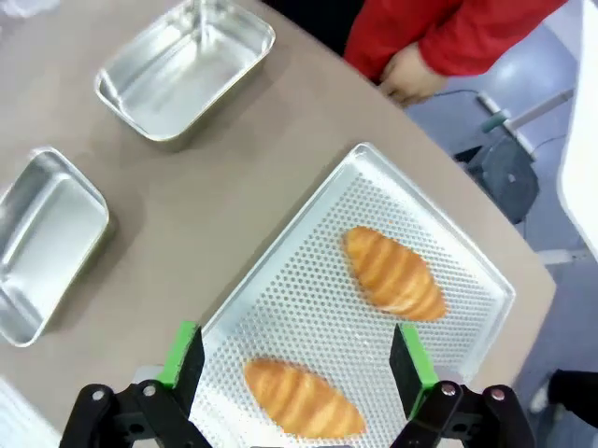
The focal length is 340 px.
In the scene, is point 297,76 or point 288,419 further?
point 297,76

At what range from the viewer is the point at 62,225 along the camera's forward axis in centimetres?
30.9

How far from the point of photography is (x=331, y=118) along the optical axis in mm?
393

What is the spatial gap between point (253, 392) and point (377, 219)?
9.22 inches

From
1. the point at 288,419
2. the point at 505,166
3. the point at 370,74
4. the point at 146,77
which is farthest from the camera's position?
the point at 505,166

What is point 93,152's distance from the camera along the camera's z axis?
330mm

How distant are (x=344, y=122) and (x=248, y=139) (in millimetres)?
119

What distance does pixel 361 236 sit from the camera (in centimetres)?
35.0

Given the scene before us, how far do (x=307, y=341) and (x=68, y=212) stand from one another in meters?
0.301

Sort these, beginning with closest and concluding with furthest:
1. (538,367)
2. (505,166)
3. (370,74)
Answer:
(370,74)
(505,166)
(538,367)

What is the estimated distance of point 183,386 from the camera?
0.325 feet

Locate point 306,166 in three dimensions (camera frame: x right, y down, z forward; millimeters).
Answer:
(6, -72, 378)

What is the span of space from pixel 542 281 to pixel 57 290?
0.661 m

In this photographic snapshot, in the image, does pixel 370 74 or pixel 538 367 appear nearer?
pixel 370 74

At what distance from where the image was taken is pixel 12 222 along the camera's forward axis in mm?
277

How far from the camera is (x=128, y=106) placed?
1.116ft

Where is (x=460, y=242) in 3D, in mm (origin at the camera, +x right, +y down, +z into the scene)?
(206, 16, 405)

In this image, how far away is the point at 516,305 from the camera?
41.5 centimetres

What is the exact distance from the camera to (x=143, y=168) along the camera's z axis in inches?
13.41

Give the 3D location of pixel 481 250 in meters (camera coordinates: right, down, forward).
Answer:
(0.245, 0.028, 0.413)

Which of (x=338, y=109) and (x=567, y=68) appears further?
(x=567, y=68)

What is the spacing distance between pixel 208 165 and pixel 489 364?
17.55 inches

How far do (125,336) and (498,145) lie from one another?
1.220 m
